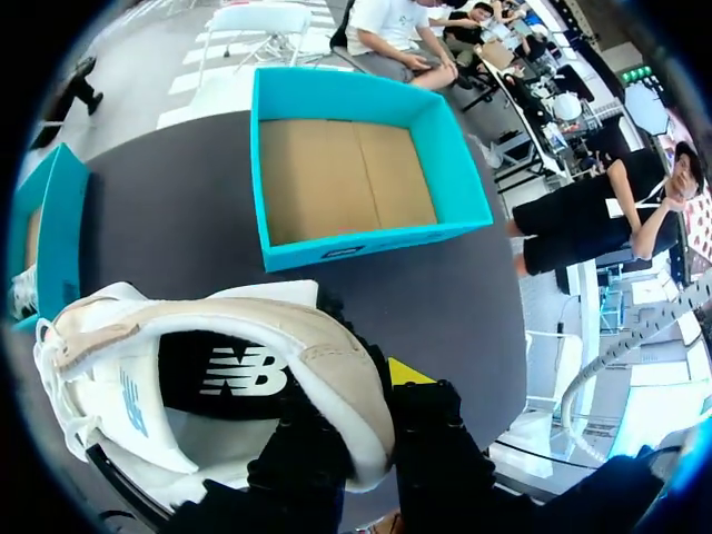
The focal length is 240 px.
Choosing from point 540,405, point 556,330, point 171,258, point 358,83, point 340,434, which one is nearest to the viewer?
point 340,434

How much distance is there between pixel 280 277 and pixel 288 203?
0.123 metres

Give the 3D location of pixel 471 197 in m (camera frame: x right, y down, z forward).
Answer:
(0.188, -0.144, 0.400)

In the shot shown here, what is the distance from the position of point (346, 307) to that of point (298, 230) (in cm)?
14.9

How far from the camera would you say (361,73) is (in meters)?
0.290

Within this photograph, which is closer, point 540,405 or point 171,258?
point 171,258

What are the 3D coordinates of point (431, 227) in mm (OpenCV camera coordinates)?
(79, -62, 303)

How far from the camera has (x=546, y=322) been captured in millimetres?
2203

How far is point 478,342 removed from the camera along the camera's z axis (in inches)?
20.46

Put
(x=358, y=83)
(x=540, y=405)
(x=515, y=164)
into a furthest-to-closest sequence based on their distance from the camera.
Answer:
(x=515, y=164)
(x=540, y=405)
(x=358, y=83)

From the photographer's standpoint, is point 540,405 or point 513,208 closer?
point 513,208

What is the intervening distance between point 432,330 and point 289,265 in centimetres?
30.5

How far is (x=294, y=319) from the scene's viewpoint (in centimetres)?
7.8

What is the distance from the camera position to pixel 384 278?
42.3 centimetres

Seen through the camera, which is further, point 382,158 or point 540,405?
point 540,405

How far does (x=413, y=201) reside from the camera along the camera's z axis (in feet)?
1.536

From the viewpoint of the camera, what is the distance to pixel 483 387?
516 millimetres

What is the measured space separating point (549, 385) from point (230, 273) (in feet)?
11.783

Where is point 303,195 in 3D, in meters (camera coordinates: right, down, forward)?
(-0.116, -0.132, 0.368)

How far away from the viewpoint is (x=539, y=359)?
2087mm

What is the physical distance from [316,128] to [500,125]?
318.5cm

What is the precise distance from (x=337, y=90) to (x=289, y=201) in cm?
22.3

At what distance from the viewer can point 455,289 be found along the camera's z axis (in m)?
0.499
